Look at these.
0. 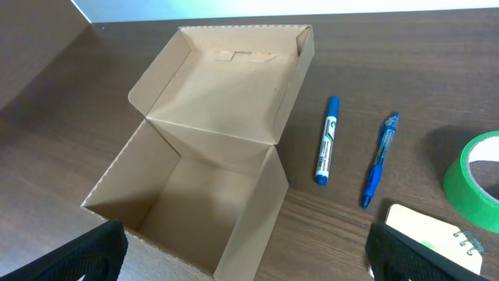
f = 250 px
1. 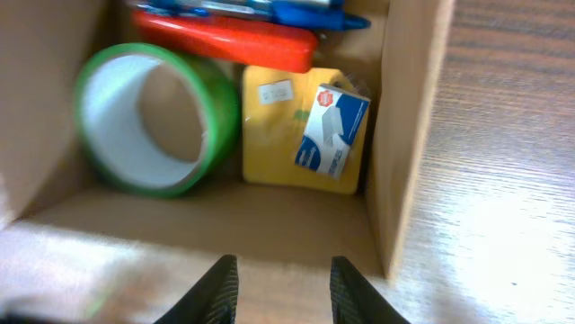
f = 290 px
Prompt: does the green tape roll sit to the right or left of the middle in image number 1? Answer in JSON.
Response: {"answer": "left"}

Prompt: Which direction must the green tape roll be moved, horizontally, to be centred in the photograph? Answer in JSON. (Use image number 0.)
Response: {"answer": "left"}

